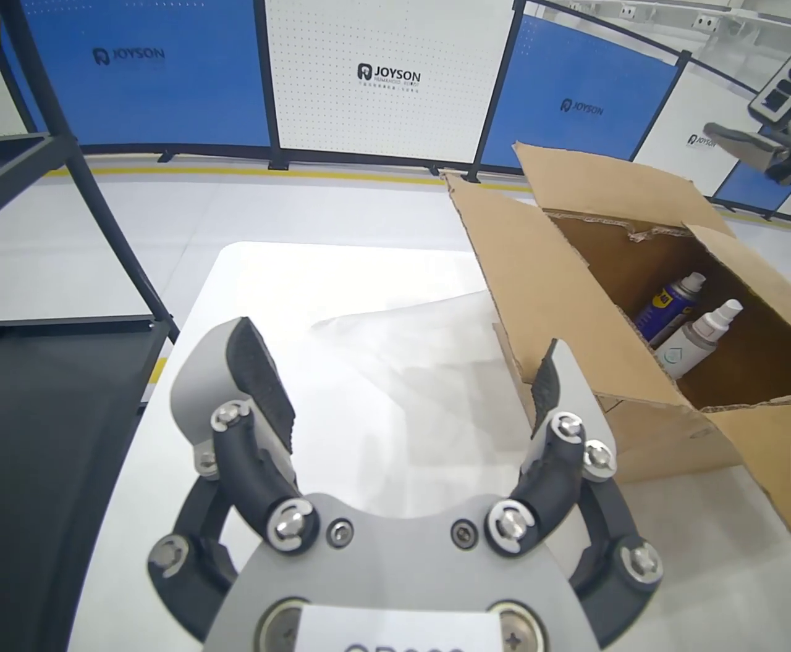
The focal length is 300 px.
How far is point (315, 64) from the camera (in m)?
1.79
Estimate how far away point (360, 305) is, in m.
0.41
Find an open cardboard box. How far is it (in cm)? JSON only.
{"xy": [525, 247], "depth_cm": 21.8}
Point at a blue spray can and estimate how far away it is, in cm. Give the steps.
Position in the image: (670, 303)
Edge pixels: (660, 292), (681, 315)
Apparent span = sqrt((681 - 660)^2 + (315 - 292)^2) = 31 px
Real span: about 3.9 cm
Distance from the camera = focal length * real span / apparent span = 300 * 3.9 / 31 = 37.7 cm
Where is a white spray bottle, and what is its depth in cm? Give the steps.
Position in the image: (698, 340)
Edge pixels: (688, 321), (714, 350)
Apparent span = sqrt((714 - 688)^2 + (350 - 321)^2) = 39 px
Real span: about 4.0 cm
Distance from the camera = focal length * real span / apparent span = 300 * 4.0 / 39 = 30.8 cm
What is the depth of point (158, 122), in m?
1.80
